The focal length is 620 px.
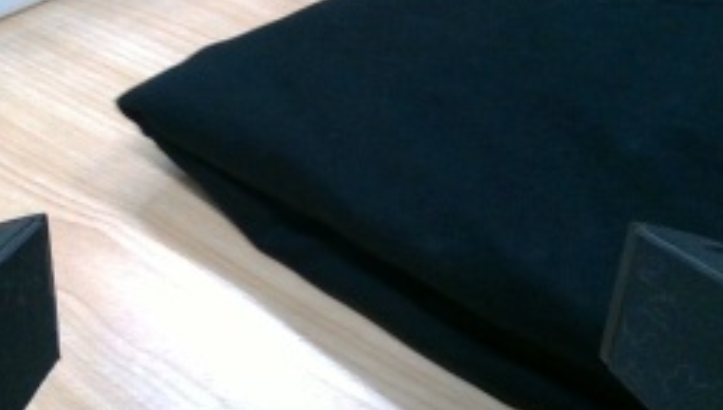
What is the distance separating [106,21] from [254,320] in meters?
0.196

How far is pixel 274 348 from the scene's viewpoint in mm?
156

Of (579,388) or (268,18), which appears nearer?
(579,388)

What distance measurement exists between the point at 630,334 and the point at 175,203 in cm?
14.1

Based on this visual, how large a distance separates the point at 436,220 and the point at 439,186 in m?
0.011

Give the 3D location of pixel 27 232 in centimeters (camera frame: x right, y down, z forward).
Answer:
(-4.6, 0.4, 7.9)

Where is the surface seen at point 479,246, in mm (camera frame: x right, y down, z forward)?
(25, 9, 140)

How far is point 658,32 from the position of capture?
21.9cm

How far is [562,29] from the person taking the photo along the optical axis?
229 millimetres

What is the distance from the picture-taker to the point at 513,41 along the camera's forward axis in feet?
0.718

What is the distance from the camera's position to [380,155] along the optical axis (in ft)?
0.530

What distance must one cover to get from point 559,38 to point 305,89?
96 mm

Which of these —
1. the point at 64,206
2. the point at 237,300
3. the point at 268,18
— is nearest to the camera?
the point at 237,300

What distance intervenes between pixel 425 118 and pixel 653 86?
2.86 inches

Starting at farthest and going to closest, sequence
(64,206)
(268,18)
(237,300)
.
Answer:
(268,18) → (64,206) → (237,300)

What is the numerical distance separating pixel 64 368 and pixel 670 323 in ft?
0.422

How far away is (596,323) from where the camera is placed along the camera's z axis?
124mm

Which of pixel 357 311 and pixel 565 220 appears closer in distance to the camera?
pixel 565 220

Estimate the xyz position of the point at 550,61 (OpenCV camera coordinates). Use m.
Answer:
(0.059, -0.046, 0.209)

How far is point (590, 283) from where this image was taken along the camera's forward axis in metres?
0.132

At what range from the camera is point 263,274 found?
17.5 centimetres

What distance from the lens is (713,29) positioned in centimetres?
21.5

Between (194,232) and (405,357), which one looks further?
(194,232)
